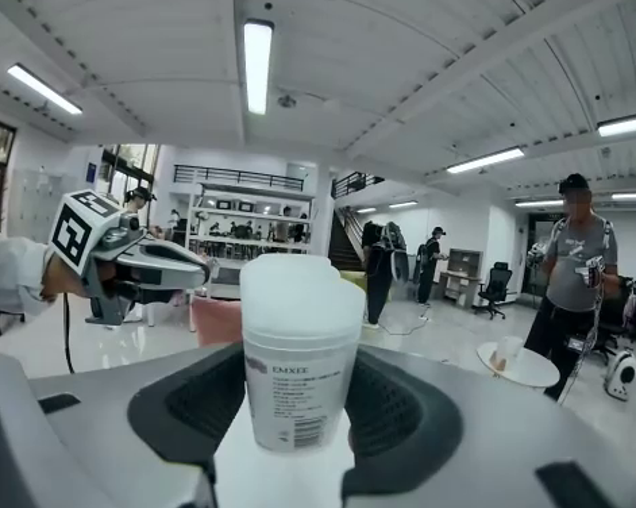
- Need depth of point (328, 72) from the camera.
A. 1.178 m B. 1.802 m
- B
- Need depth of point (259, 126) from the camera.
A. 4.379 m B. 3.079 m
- B
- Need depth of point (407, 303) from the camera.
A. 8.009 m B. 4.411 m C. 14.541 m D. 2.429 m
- B
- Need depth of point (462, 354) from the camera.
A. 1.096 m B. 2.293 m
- B
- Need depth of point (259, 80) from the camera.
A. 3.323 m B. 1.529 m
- B
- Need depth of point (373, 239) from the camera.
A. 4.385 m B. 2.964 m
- B
